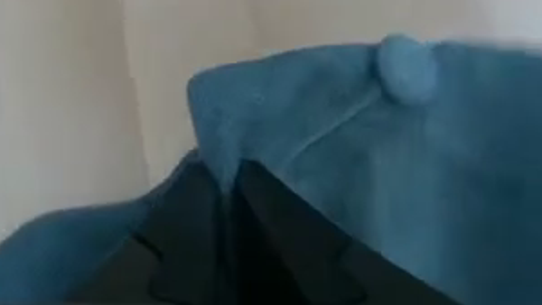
Compute the depth of point 4,239 in camera coordinates. Reply in plain English.
16.1 centimeters or so.

If you stretched a string from point 311,255 straight to point 342,78, how long would it be? Reply in plain English.
~7.6 centimeters

Which of these two is further from the camera: point 311,255, point 342,78? Reply in plain English.
It would be point 342,78.

